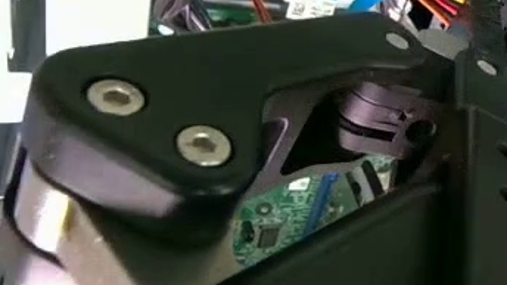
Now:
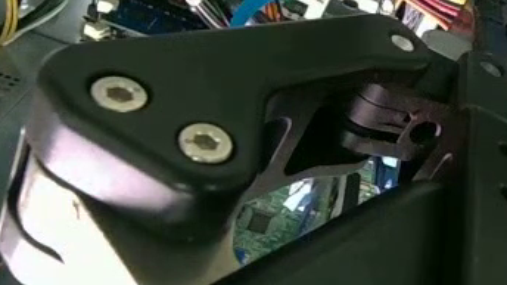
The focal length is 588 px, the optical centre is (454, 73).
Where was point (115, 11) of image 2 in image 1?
hidden
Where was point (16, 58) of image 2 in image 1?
out of view
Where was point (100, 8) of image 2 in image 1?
hidden
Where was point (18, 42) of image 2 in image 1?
out of view
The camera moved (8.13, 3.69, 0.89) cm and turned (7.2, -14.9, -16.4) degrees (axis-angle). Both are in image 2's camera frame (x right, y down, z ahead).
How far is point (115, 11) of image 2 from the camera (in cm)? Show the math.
Same point in image 1: hidden, so can't triangulate
Depth by eye ≈ 30.4 cm
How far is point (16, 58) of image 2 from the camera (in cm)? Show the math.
Same point in image 1: out of view, so can't triangulate
Depth by eye ≈ 32.4 cm
